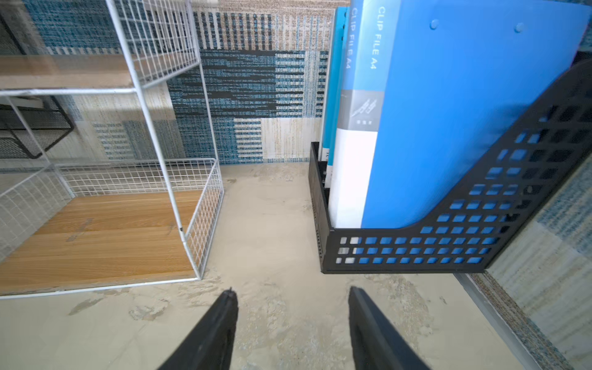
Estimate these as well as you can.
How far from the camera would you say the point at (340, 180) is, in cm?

27.4 cm

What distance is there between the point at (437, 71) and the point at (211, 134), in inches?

19.8 in

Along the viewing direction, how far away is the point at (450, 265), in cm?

32.2 cm

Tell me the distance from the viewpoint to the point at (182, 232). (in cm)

25.2 cm

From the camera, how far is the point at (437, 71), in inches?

9.2 in

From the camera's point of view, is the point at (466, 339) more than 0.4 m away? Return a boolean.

False

